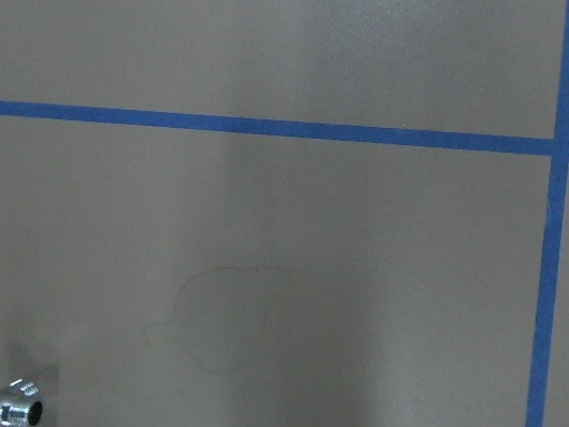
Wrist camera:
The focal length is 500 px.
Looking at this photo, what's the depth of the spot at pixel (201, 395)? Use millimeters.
328 mm, roughly.

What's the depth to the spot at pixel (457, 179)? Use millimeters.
304 mm from the camera.

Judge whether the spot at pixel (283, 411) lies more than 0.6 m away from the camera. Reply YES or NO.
NO

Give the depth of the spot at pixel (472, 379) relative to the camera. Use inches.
About 12.0 in.

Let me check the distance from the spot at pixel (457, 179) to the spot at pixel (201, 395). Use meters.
The distance is about 0.215 m.

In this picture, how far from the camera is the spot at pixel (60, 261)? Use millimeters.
It's about 340 mm away.

